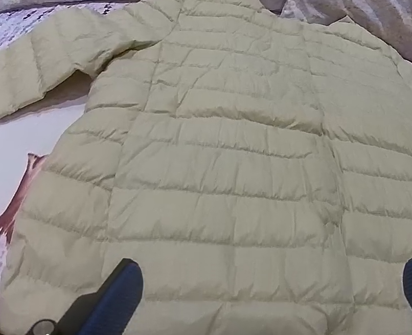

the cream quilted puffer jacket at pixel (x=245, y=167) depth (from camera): 28.1 centimeters
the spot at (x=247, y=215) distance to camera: 25.3 centimeters
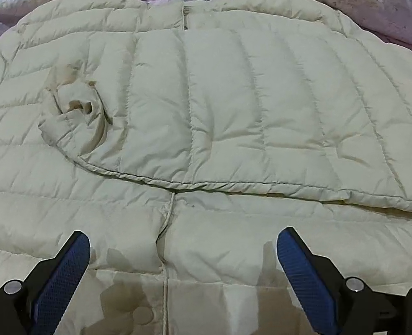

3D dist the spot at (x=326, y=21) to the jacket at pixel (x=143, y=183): 27.3 centimeters
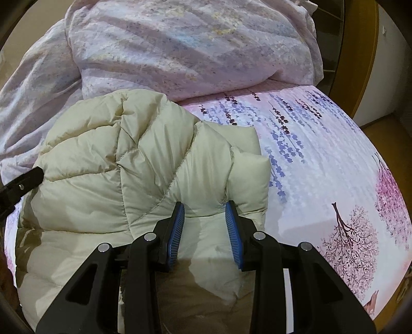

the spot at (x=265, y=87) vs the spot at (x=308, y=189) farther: the spot at (x=265, y=87)
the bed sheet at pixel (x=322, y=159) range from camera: 19.4 centimeters
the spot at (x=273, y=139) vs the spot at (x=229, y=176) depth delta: 11.2 centimeters
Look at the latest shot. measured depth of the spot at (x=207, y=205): 11.7 centimeters
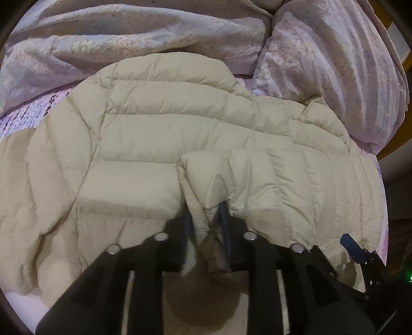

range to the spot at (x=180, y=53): 15.4 centimeters
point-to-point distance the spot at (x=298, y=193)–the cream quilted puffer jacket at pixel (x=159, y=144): 12.4 centimeters
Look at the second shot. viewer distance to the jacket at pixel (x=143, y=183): 15.5 centimeters
